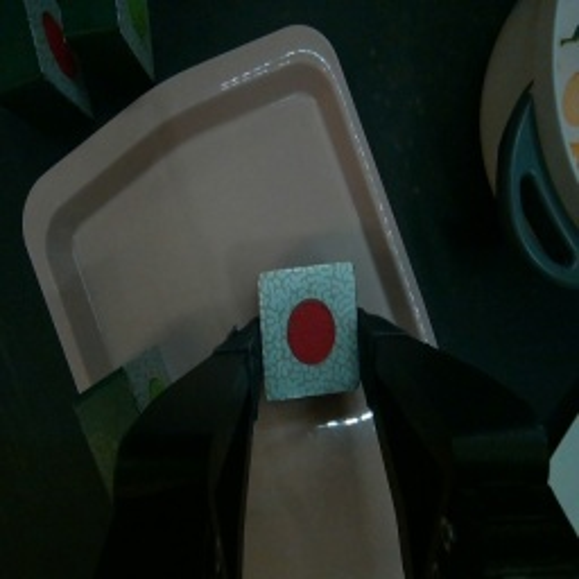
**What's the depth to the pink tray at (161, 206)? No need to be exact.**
15 centimeters.

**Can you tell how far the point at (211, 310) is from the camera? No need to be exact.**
15 centimeters.

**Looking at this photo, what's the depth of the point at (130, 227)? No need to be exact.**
15 centimeters.

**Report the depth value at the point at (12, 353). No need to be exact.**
15 centimeters.

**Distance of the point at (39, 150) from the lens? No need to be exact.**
15 centimeters.

